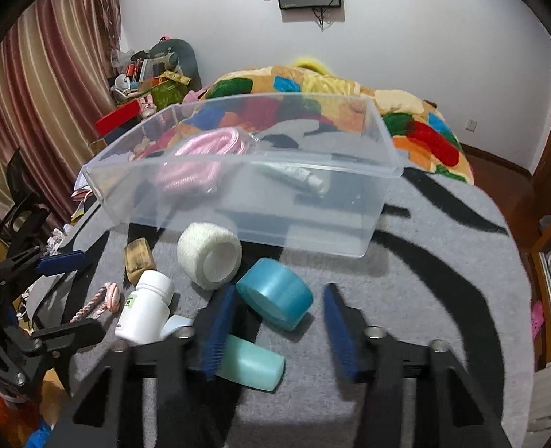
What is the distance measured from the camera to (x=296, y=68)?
0.712m

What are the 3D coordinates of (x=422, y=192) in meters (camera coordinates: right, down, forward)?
(0.147, -0.034, 0.190)

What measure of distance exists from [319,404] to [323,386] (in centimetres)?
1.0

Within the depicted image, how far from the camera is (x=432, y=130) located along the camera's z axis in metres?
0.460

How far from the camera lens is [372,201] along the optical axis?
112 mm

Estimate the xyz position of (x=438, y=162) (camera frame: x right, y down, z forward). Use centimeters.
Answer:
(38.3, -15.0, 41.5)

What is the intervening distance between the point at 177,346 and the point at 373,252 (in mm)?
135

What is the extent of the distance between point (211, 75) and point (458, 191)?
1.874 m

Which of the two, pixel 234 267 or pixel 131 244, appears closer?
pixel 234 267

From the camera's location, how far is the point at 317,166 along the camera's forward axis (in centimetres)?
10.4

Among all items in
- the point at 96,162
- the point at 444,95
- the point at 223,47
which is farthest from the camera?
the point at 223,47

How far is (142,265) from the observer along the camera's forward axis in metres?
0.148

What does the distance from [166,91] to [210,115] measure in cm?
152.9

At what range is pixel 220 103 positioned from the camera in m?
0.239

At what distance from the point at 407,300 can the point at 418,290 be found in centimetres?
1.2

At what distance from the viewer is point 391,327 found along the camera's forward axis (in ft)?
0.356

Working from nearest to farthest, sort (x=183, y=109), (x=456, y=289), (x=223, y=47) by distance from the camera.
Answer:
(x=456, y=289)
(x=183, y=109)
(x=223, y=47)

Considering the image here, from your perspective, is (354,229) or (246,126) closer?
(354,229)

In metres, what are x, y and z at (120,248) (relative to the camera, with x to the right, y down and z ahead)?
(-0.149, 0.022, 0.178)

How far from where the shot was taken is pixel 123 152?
0.645ft

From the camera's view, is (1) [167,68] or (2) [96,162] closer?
(2) [96,162]

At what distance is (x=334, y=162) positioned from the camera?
104mm

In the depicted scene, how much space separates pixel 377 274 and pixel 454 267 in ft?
0.218
